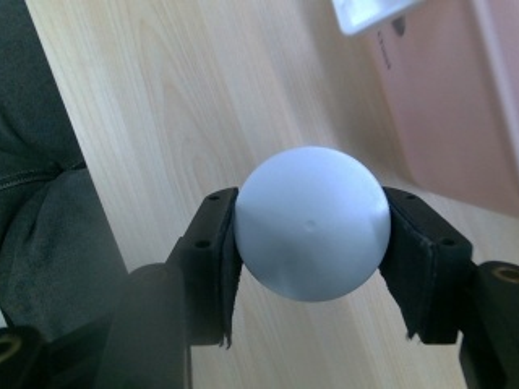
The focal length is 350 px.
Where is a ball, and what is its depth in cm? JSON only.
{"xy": [310, 234], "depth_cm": 7.8}
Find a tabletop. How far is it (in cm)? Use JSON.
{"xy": [177, 98], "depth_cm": 22.7}
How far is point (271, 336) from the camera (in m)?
0.238
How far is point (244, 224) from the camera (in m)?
0.083
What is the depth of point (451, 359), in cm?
22.9
